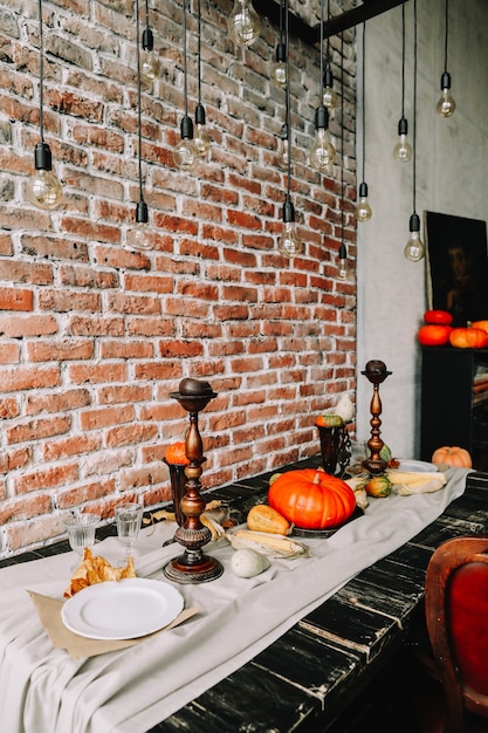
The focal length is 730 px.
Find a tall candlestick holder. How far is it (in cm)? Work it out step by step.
Location: (192, 497)
Edges: (192, 581), (194, 379)
Apparent span = sqrt((194 - 192)^2 + (581 - 379)^2) = 202 px
Actual span ≈ 43.3 cm
Depth = focal length * actual span / apparent span = 730 * 43.3 / 202 = 156.5 cm
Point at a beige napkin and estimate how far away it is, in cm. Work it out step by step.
Location: (81, 642)
Edges: (42, 624), (198, 612)
Apparent span = sqrt((198 - 42)^2 + (624 - 612)^2) = 156 px
Actual span ≈ 28.5 cm
Depth = focal length * actual span / apparent span = 730 * 28.5 / 156 = 133.4 cm
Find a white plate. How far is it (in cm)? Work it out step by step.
Location: (122, 609)
Edges: (61, 616), (183, 601)
Apparent span = sqrt((183 - 61)^2 + (616 - 601)^2) = 123 px
Actual span ≈ 23.8 cm
Depth = focal length * actual span / apparent span = 730 * 23.8 / 123 = 141.3 cm
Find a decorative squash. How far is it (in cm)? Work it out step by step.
Location: (311, 499)
Edges: (268, 491), (355, 507)
Apparent span = sqrt((355 - 268)^2 + (507 - 491)^2) = 88 px
Actual span ≈ 22.5 cm
Depth = focal length * actual span / apparent span = 730 * 22.5 / 88 = 186.6 cm
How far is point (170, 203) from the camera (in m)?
2.184
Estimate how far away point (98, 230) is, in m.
1.974
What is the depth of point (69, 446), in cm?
192.9
